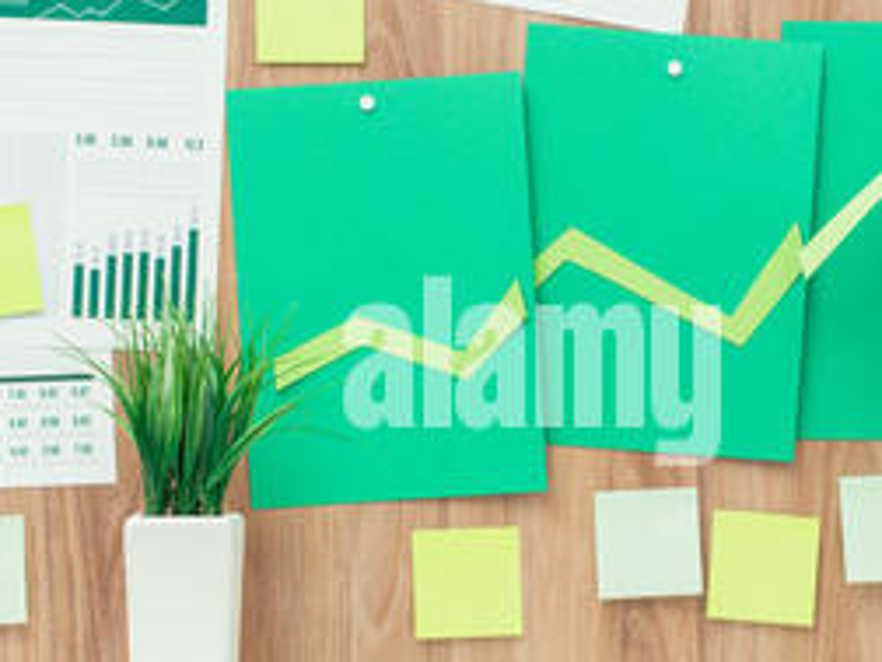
**From the image, estimate how long the wall-mounted paper at (390,288) really is. Use m.**
About 0.29 m.

**How much is the width of the wall-mounted paper at (390,288)? Use m.**
Something like 0.20 m.

**Tell me if the yellow sticky note at (764,569) would slide into a 0.1 m opening without touching the sides.**
yes

